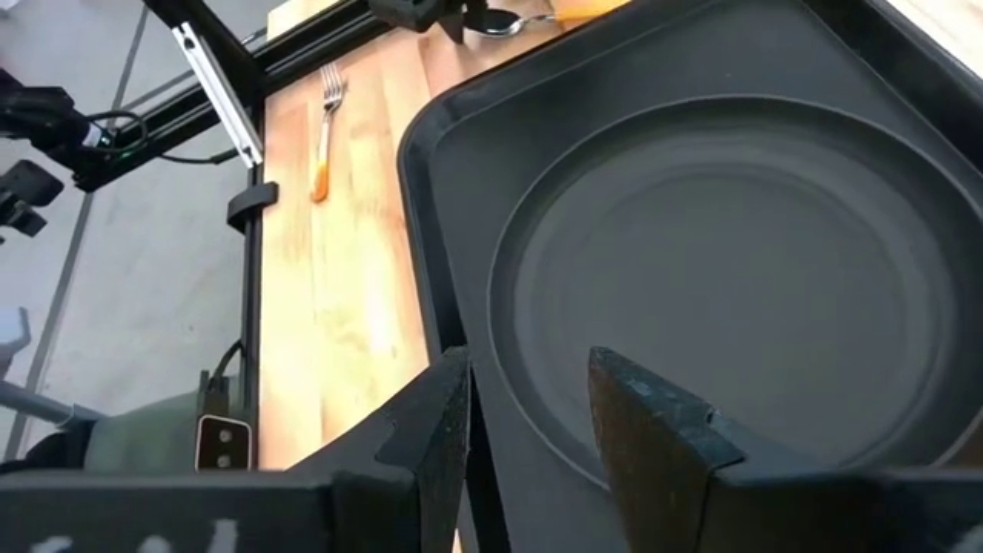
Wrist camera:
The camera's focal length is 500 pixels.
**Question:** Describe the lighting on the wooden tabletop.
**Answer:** The wooden tabletop is brightly lit, with a shiny glare on part of its surface.

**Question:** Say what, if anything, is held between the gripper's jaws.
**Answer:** The gripper isn't holding anything between its jaws.

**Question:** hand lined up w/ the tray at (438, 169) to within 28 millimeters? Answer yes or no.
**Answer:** no

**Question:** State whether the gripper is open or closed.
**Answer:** The gripper is open, with a gap between its two jaws.

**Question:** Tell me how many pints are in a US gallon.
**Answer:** Eight pints

